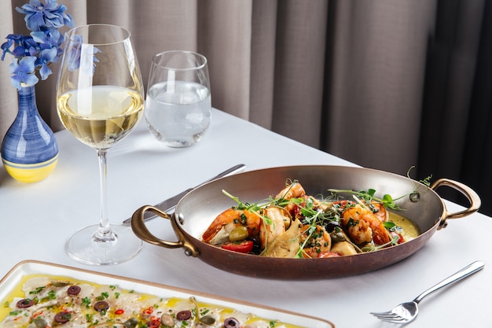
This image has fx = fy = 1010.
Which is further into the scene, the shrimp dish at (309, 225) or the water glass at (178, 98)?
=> The water glass
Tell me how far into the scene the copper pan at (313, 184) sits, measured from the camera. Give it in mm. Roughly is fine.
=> 1030 mm
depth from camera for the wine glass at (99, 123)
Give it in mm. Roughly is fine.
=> 877 mm
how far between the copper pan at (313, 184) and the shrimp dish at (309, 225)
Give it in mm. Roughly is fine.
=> 117 mm
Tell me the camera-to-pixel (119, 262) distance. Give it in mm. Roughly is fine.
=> 927 mm
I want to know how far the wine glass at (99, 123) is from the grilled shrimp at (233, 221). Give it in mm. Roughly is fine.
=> 155 mm
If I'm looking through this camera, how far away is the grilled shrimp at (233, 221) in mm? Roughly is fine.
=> 931 mm
